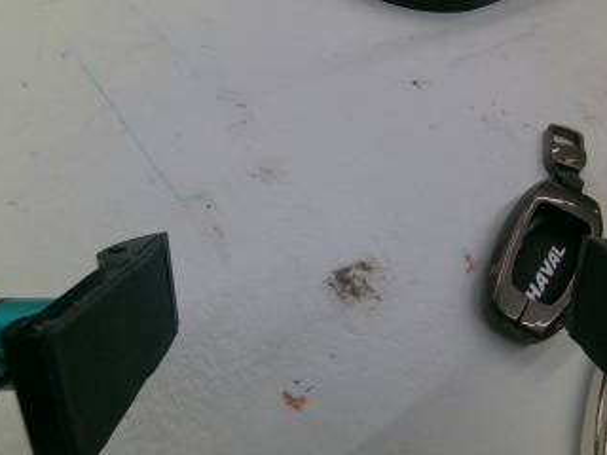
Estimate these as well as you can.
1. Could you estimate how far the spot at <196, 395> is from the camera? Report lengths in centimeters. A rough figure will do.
14
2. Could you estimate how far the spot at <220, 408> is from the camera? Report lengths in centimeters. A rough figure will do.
14
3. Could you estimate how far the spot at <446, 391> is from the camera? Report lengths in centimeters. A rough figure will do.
15
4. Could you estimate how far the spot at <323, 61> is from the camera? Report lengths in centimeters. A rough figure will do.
27
